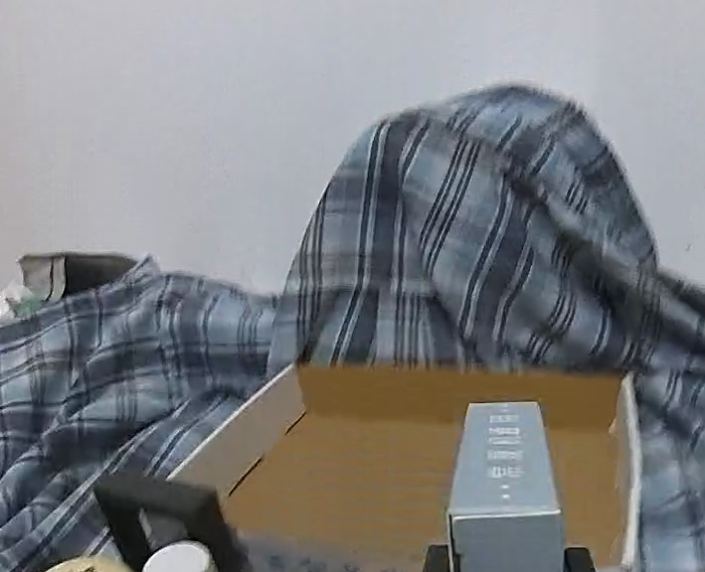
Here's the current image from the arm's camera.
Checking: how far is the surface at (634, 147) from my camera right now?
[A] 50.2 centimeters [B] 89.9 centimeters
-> [A]
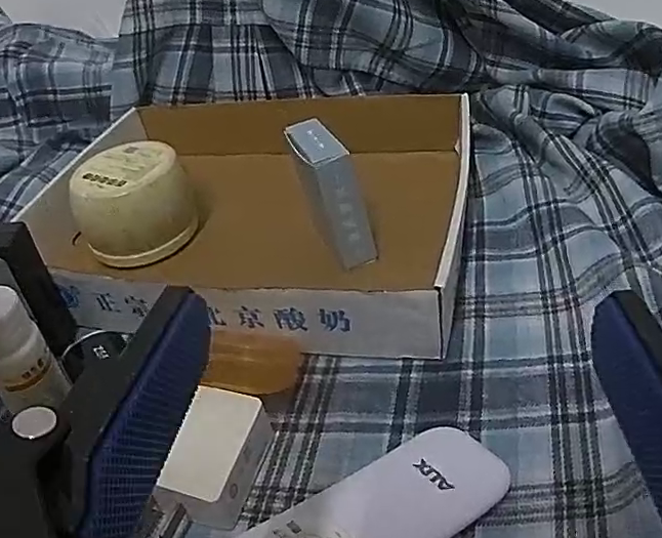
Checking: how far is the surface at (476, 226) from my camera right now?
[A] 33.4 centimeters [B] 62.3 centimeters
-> [A]
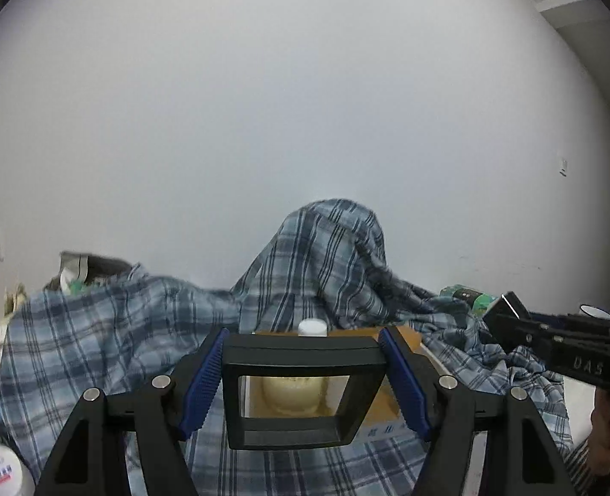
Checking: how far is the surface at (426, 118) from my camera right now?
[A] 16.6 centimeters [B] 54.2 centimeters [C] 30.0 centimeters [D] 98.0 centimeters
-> [B]
